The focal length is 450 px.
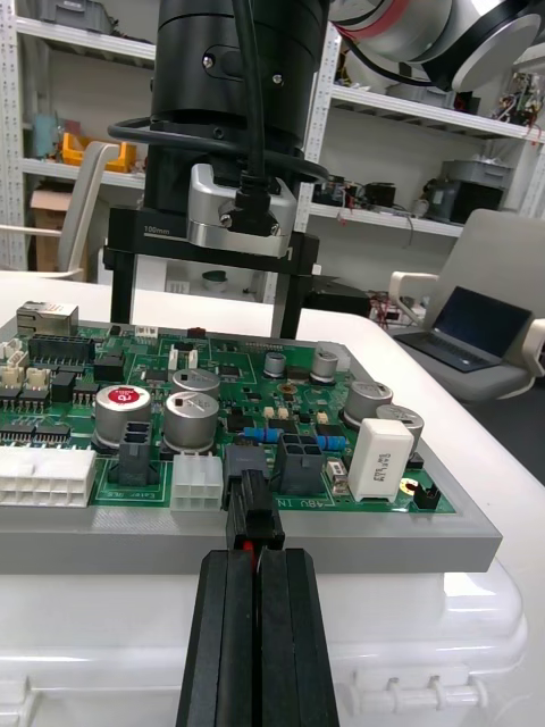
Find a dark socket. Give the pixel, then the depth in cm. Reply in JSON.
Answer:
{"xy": [242, 461], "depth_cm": 13.4}

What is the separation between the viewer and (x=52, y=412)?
0.17 metres

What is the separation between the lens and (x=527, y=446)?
1997mm

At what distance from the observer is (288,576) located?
0.10 metres

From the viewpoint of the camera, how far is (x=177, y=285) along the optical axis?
273.3cm

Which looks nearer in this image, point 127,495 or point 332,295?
point 127,495

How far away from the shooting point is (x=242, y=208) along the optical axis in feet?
0.49

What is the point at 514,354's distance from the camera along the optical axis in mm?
1559

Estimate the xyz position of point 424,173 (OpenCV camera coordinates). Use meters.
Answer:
(1.049, -1.275, 2.988)

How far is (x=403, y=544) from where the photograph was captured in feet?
0.43

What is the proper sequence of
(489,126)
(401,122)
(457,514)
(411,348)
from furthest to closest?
(401,122), (489,126), (411,348), (457,514)

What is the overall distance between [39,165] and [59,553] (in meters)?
2.59

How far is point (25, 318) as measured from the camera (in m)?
0.22

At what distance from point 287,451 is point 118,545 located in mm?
56

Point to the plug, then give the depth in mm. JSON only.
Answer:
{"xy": [251, 516], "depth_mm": 114}

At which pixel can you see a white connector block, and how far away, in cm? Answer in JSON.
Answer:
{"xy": [40, 475], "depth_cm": 11.9}

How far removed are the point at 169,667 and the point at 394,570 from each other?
0.08 m

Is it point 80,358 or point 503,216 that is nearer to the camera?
point 80,358

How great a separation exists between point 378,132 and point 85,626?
320.7cm

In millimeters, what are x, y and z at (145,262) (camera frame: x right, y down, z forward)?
(-711, -573, 2578)
